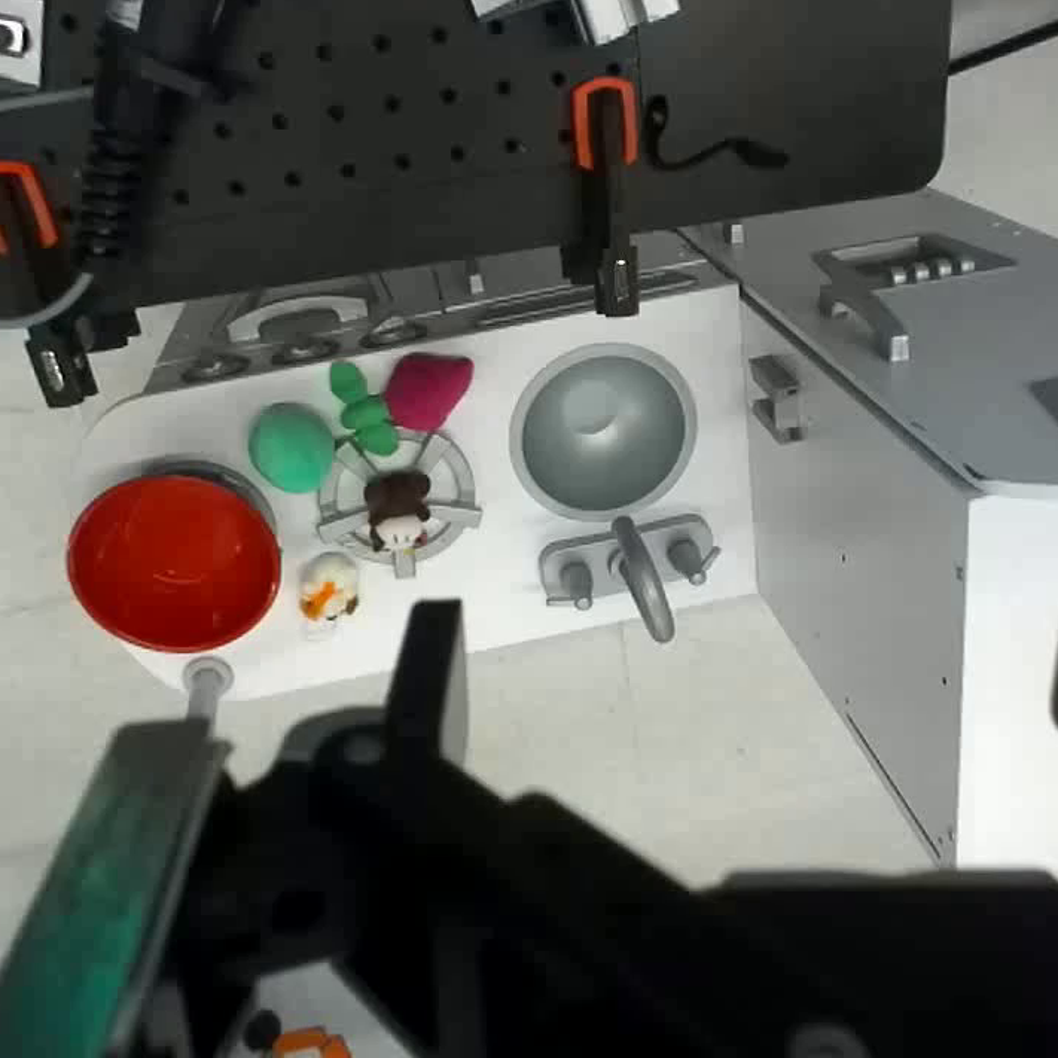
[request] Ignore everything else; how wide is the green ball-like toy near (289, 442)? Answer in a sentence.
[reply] A gripper closing on the green ball-like toy near (289, 442) needs an opening of about 6.5 centimeters.
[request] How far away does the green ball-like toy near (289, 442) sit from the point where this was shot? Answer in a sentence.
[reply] The green ball-like toy near (289, 442) has a depth from the camera of 83.7 centimeters.
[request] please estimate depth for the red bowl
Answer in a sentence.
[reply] From the lens, the red bowl is about 89.1 centimeters away.
